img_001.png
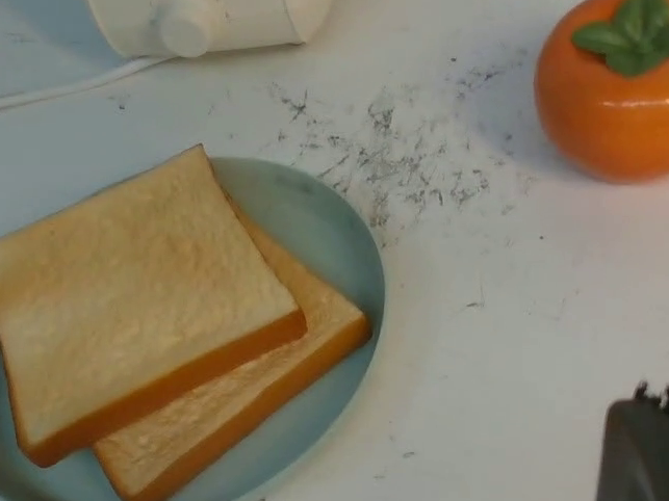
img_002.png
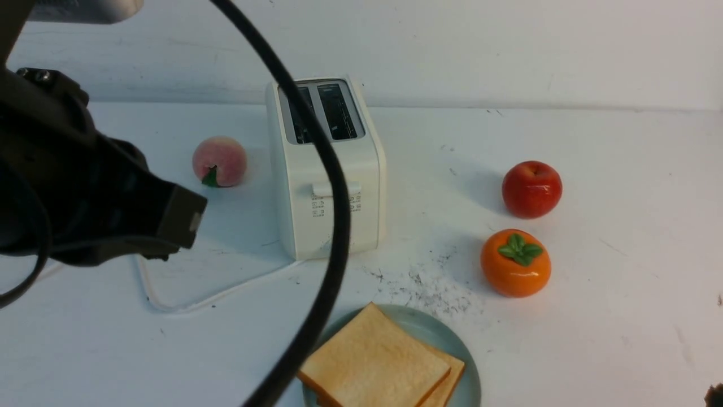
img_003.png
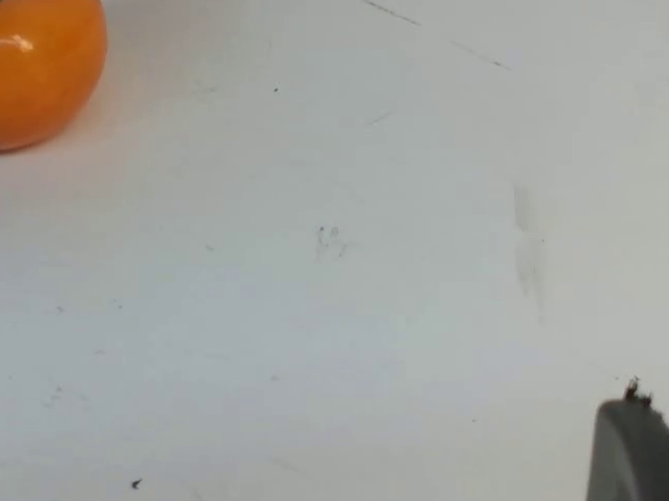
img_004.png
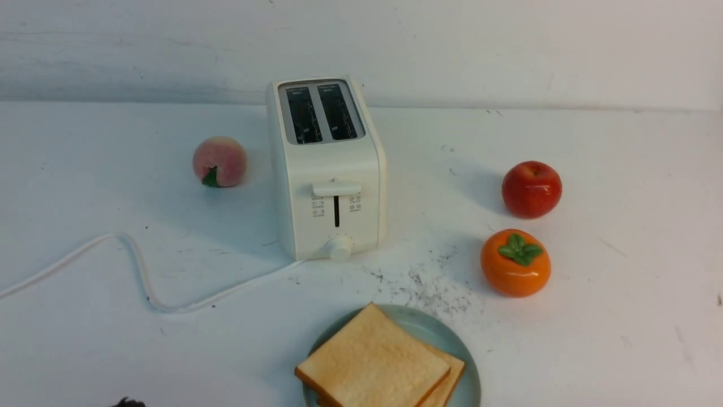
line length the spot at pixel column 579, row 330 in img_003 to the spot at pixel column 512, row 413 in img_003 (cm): 3.9
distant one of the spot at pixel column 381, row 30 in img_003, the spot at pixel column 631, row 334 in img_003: spot at pixel column 381, row 30 in img_003
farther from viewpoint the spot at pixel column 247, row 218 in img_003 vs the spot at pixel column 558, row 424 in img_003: spot at pixel column 247, row 218 in img_003
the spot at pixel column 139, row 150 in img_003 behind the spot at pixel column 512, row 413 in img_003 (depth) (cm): 9.2
